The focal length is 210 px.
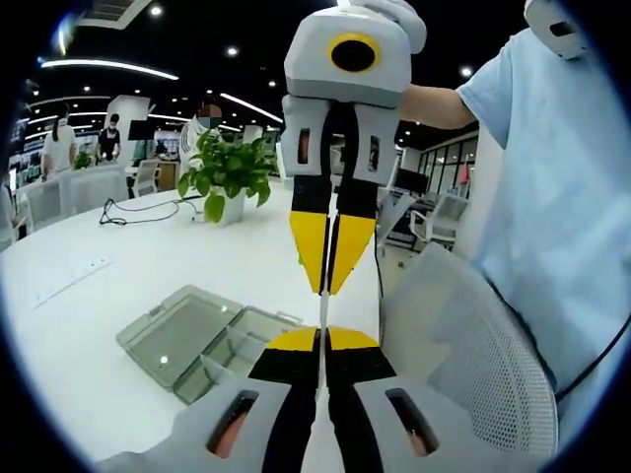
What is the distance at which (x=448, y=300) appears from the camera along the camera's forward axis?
250 mm

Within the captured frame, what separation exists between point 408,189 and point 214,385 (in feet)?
11.800

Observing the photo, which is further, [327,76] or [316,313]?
[316,313]

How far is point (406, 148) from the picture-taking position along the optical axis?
5.643m

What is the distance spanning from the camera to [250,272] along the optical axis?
415mm

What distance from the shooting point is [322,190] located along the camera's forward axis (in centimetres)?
11.6

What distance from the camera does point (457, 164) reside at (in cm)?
402.4

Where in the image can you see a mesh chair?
(464, 346)

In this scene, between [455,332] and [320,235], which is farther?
[455,332]

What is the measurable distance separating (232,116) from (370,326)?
616.3cm

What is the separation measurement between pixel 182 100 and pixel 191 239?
5676 mm

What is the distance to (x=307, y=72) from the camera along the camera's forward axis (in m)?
0.094

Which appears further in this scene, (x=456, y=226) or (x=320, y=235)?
(x=456, y=226)

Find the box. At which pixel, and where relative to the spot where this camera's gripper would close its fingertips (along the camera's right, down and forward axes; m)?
(246, 339), offset (-0.097, 0.074, 0.112)

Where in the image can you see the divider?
(323, 310)

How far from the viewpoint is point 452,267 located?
272 mm

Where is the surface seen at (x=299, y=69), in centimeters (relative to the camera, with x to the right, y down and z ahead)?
(-1.2, -9.5, 9.1)

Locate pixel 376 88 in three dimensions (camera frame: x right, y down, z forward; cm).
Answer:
(3.4, -9.0, 10.1)

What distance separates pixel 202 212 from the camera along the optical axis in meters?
0.685

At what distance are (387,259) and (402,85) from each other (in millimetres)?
2468
